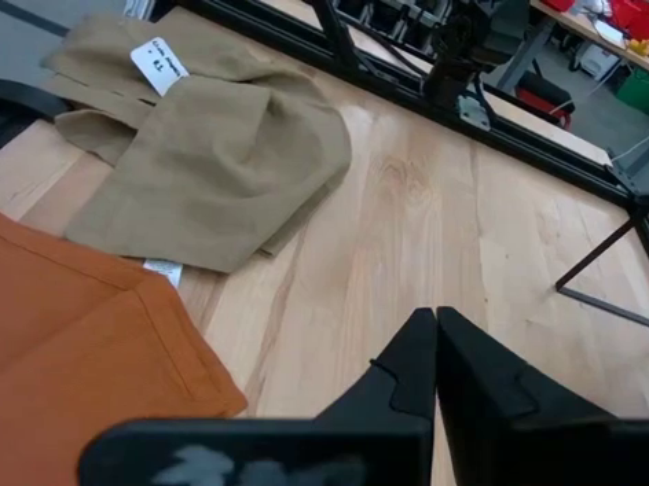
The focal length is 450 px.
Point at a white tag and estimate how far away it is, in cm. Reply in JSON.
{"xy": [154, 56], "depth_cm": 42.1}
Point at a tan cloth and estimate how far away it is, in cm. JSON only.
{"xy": [227, 151], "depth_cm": 38.1}
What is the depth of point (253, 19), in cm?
56.6
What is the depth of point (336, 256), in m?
0.398
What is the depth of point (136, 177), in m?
0.353
